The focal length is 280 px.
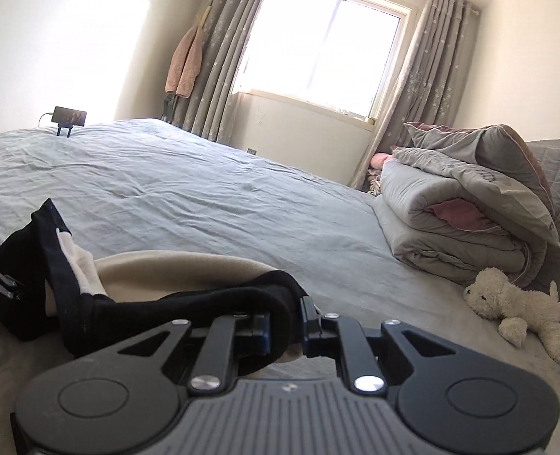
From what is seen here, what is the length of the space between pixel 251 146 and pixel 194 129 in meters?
0.591

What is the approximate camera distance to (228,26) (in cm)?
217.6

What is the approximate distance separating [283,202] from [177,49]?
226.3 centimetres

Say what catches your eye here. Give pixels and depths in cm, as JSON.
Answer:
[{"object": "small cream plush dog", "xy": [518, 305], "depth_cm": 43.0}, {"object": "black hem", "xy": [225, 298], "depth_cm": 11.8}]

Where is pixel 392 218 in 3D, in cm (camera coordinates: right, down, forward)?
(35.3, -2.9, 82.5)

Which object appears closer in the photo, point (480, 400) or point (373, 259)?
point (480, 400)

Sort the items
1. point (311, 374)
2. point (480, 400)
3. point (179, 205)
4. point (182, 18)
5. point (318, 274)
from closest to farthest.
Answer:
point (480, 400)
point (311, 374)
point (318, 274)
point (179, 205)
point (182, 18)

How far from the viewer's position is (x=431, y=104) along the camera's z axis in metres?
2.060

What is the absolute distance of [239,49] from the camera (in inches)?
87.11

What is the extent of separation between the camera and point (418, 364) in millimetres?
59

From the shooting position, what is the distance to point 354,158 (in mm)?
2439

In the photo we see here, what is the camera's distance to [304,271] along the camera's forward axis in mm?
479

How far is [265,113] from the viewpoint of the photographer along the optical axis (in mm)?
2512

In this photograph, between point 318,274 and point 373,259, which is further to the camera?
point 373,259

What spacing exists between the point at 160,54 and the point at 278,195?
7.505ft

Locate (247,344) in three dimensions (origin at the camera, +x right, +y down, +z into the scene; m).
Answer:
(-0.011, 0.040, 0.089)

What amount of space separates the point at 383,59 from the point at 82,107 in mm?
2720

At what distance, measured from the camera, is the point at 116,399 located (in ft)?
0.149
